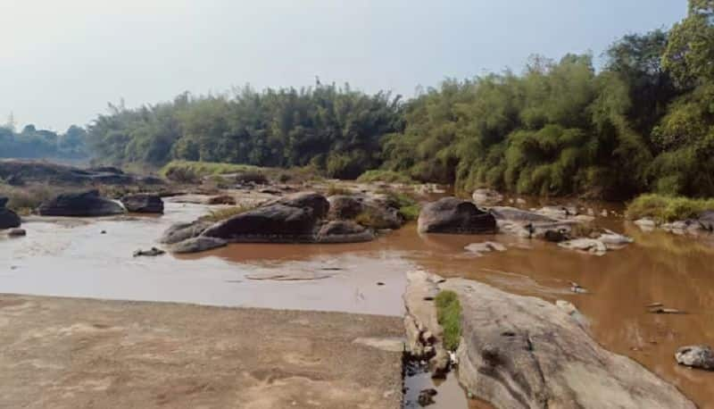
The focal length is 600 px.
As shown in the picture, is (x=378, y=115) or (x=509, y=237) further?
(x=378, y=115)

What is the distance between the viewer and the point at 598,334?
23.7ft

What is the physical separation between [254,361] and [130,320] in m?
2.07

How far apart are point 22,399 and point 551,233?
1225 cm

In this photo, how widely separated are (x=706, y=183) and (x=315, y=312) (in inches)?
636

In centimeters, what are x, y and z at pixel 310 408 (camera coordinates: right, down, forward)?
(-36, 156, 459)

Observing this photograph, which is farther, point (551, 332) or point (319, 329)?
point (319, 329)

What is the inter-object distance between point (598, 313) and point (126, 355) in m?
6.13

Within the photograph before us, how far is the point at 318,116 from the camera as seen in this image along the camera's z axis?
4431 centimetres

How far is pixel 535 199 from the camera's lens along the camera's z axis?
24.3 metres

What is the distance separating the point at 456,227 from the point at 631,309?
708cm

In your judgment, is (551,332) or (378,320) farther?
(378,320)

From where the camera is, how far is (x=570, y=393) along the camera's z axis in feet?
14.1

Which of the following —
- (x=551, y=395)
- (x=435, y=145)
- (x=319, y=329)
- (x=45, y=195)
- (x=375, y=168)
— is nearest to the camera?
(x=551, y=395)

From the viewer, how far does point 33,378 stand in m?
5.07

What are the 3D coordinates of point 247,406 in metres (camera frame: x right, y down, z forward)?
(-0.84, 1.55, 4.59)

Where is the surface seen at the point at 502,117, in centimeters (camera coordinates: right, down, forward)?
(661, -394, 2714)

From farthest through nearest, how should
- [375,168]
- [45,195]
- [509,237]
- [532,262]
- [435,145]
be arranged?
[375,168] > [435,145] > [45,195] > [509,237] > [532,262]

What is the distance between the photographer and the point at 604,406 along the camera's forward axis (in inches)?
162

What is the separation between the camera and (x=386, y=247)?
44.5 ft

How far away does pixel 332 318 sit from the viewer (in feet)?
23.4

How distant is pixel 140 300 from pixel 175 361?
121 inches

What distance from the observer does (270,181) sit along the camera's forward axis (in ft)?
112
